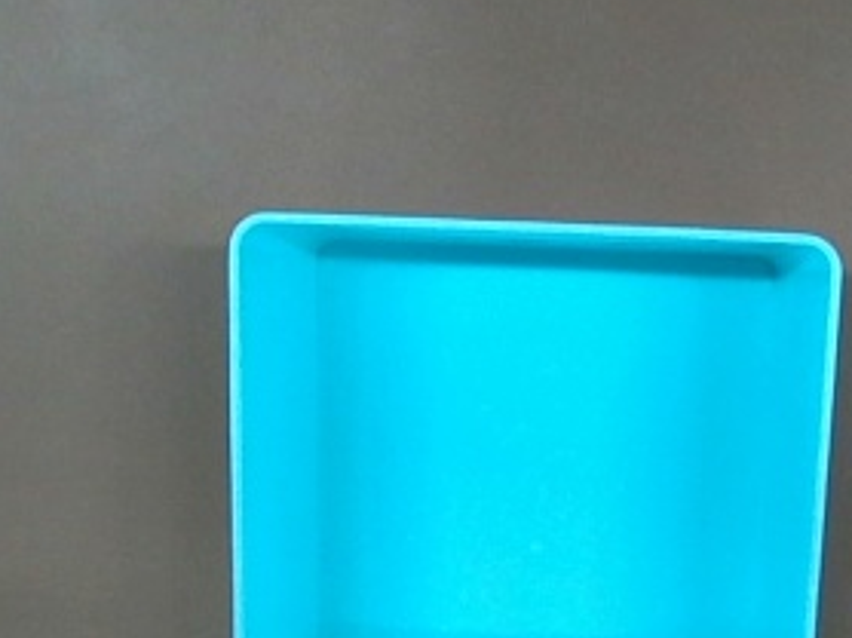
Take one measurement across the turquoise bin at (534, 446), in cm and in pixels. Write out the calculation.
True size ≈ 23.4 cm
Edge pixels: (233, 579), (815, 607)
Size in the image = √((815 - 233)² + (607 - 579)²) = 583 px
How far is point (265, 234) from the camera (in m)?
0.467
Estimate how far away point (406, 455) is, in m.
0.561
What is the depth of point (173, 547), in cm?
57.5
